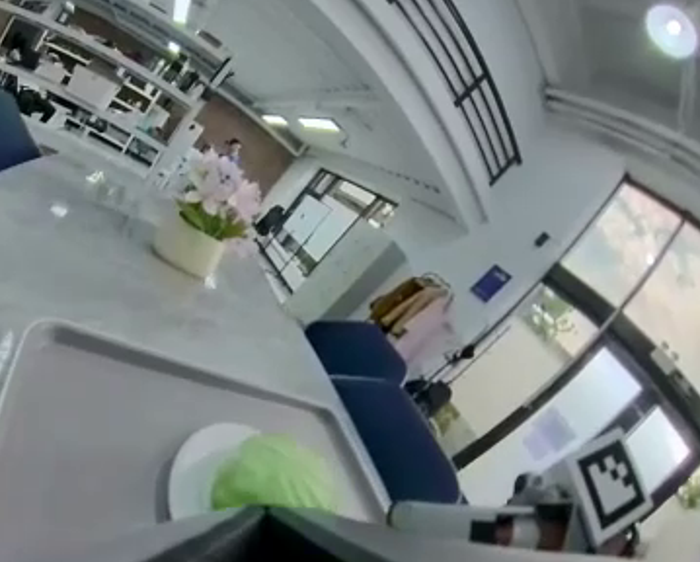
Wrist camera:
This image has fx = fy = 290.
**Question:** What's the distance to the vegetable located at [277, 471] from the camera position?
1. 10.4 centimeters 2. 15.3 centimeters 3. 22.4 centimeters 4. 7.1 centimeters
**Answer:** 2. 15.3 centimeters

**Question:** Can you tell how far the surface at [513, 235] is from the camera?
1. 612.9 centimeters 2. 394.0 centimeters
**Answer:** 2. 394.0 centimeters

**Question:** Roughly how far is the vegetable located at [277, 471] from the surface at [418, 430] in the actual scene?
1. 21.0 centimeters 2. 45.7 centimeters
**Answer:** 2. 45.7 centimeters

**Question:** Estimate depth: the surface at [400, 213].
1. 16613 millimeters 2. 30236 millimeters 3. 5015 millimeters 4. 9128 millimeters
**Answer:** 3. 5015 millimeters

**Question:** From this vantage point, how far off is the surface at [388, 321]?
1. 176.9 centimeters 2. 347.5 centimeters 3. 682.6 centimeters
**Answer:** 2. 347.5 centimeters

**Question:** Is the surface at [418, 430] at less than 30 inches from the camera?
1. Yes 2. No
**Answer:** 1. Yes

